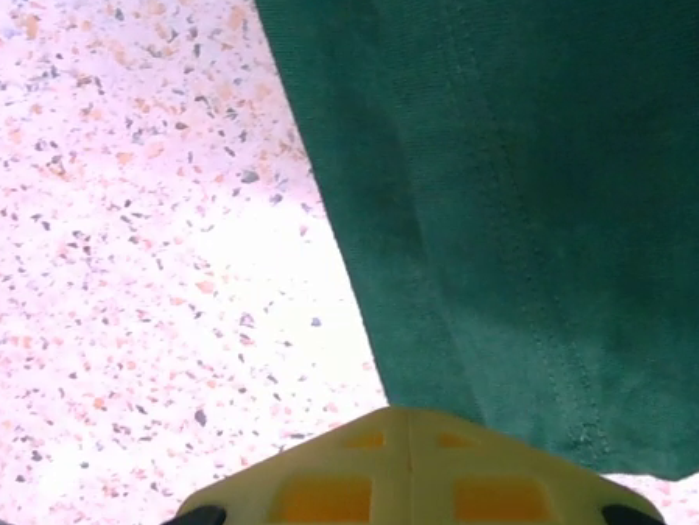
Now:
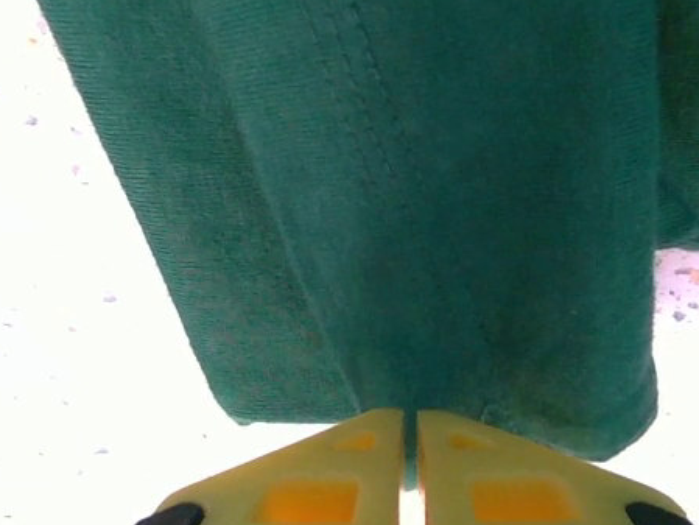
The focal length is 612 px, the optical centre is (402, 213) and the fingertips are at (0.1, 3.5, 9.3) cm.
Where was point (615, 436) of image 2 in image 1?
[684, 461]
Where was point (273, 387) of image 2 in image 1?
[431, 398]
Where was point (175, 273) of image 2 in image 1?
[368, 309]
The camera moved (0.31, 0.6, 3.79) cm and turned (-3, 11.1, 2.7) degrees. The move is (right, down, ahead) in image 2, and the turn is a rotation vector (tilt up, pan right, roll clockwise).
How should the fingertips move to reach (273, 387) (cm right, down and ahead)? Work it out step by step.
In image 1: (431, 398)
Lens distortion: small
Without the rotation = (431, 398) rotated by (3, -11.1, -2.7) degrees = (320, 366)
Shift in x = 320 - 273 = 47 px
Pixels from centre = 320 - 402 = -82 px
Depth = (focal length × move right - pixels from centre × move ahead) / shift = (612 × 0.31 - (-82) × 3.79) / 47 = (189.72 - (-310.78)) / 47 = 500.5 / 47 = 10.6 cm
Right of the camera = (x - centre x) × depth / focal length = (273 - 402) × 10.6 / 612 = -2.2 cm
Down from the camera = (y - centre y) × depth / focal length = (387 - 213) × 10.6 / 612 = 3.0 cm
From the fingertips = (right, down, depth) - fingertips = (-2.2, 3.0, 10.6) - (0.1, 3.5, 9.3) = (-2.3, -0.5, 1.3) cm
Between the fingers? maybe
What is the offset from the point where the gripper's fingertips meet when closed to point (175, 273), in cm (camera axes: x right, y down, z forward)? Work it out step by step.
In image 1: (368, 309)
Lens distortion: small
Without the rotation = (368, 309) rotated by (3, -11.1, -2.7) degrees = (251, 283)
Shift in x = 251 - 175 = 76 px
Pixels from centre = 251 - 402 = -151 px
Depth = (focal length × move right - pixels from centre × move ahead) / shift = (612 × 0.31 - (-151) × 3.79) / 76 = (189.72 - (-572.29)) / 76 = 762.01 / 76 = 10.0 cm
Right of the camera = (x - centre x) × depth / focal length = (175 - 402) × 10.0 / 612 = -3.7 cm
Down from the camera = (y - centre y) × depth / focal length = (273 - 213) × 10.0 / 612 = 1.0 cm
From the fingertips = (right, down, depth) - fingertips = (-3.7, 1.0, 10.0) - (0.1, 3.5, 9.3) = (-3.8, -2.5, 0.7) cm
Between the fingers? no
